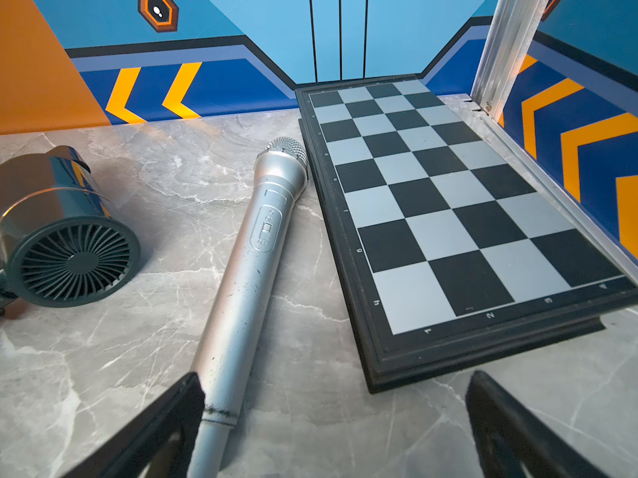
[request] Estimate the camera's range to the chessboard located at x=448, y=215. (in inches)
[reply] Roughly 7.3 in.
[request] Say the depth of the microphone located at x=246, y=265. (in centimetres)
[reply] Roughly 18.0 cm.
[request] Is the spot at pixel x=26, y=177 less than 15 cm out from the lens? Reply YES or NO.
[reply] NO.
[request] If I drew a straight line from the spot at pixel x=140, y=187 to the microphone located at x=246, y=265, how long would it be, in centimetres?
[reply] Roughly 19.1 cm.
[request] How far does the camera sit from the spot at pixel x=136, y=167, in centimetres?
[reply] Roughly 31.7 cm.
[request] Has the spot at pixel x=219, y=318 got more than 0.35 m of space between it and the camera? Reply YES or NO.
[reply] NO.
